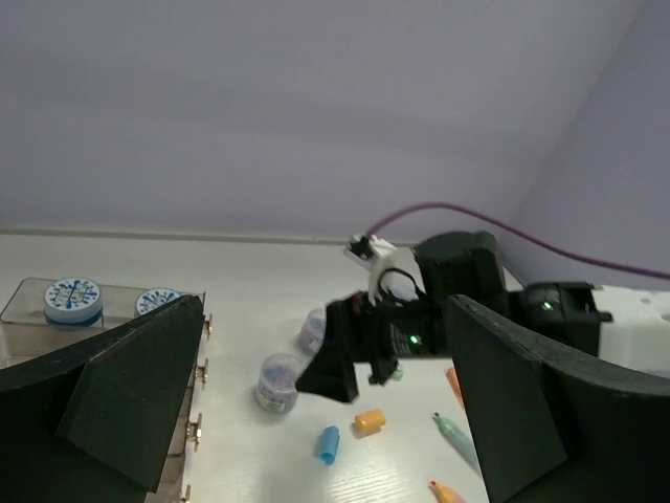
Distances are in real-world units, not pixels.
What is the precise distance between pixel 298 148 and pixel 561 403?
74.4 centimetres

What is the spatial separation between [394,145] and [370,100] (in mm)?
115

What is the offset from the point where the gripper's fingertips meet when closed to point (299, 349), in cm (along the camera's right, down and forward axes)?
(-5.3, 12.6, 48.5)

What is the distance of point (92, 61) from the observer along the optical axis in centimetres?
57.7

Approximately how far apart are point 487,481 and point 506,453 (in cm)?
1.9

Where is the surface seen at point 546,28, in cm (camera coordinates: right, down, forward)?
(40.2, -44.0, 77.9)

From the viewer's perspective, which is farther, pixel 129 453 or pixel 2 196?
pixel 2 196

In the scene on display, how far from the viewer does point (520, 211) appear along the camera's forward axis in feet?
3.54

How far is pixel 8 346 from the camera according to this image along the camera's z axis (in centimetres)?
48.3

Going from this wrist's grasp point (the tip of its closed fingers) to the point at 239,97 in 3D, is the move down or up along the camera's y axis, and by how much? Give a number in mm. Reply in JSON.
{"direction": "up", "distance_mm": 281}

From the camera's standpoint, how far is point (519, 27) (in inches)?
29.90

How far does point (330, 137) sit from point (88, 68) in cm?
39.8

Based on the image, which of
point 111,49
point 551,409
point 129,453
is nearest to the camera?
point 551,409

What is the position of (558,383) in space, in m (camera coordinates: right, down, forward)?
(0.040, 0.023, 0.074)

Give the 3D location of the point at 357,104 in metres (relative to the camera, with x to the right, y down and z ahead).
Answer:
(0.036, -0.282, 0.754)

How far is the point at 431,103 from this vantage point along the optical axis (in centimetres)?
80.1

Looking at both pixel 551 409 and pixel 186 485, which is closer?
pixel 551 409

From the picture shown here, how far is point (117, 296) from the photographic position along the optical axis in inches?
21.35

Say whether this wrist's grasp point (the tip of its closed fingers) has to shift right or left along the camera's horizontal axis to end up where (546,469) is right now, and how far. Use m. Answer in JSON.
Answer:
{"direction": "right", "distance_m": 0.046}

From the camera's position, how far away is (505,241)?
1.13m

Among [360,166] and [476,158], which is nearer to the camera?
[360,166]

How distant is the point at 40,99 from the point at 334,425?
622mm

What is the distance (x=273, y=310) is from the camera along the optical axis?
0.69 metres

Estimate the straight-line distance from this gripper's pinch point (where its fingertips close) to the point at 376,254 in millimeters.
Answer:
262

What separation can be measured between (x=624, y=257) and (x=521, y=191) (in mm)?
294

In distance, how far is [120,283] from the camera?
63.5 cm

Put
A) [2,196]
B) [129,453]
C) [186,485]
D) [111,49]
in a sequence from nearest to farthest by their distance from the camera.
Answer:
[129,453] → [186,485] → [111,49] → [2,196]
